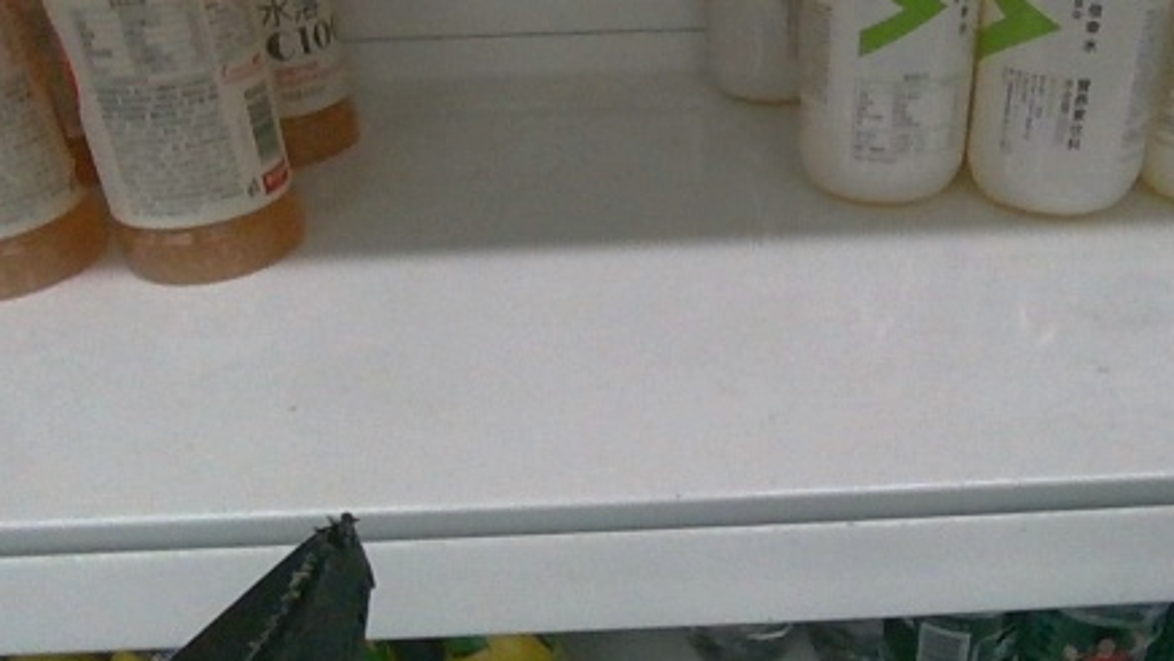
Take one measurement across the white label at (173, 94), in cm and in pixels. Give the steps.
Physical span ≈ 5.8 cm
Edge pixels: (85, 115), (268, 72)
Span in pixels = √((268 − 85)² + (115 − 72)²) = 188 px
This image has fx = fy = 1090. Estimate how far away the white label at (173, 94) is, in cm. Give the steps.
Depth = focal length × physical span ÷ span in pixels = 1090 × 5.8 ÷ 188 = 33.6 cm
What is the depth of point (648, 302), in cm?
36.7
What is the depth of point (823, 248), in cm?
39.6
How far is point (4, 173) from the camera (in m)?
0.357
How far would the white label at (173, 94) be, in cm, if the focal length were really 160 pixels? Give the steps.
Depth = focal length × physical span ÷ span in pixels = 160 × 5.8 ÷ 188 = 4.9 cm
